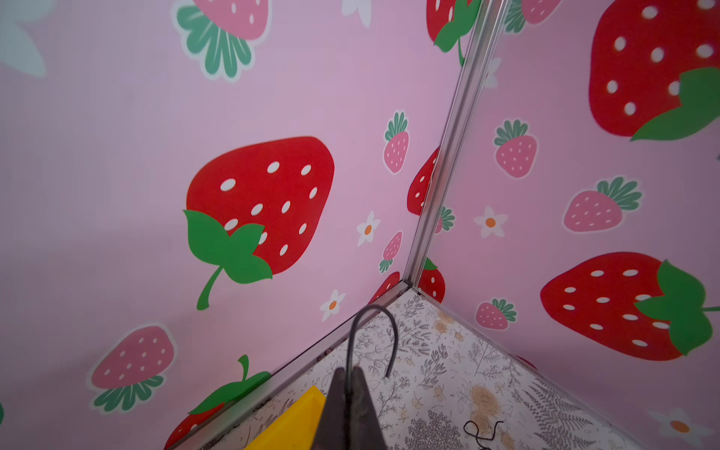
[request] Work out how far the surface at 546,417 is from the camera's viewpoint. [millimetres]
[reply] around 409 millimetres
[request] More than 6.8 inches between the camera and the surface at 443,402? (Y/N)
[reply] Y
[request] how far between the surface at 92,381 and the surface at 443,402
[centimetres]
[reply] around 44.7 centimetres
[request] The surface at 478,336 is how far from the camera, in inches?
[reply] around 20.9 inches
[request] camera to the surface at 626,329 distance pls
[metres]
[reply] around 0.408 metres
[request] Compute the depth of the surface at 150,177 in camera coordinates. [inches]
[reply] around 7.9 inches
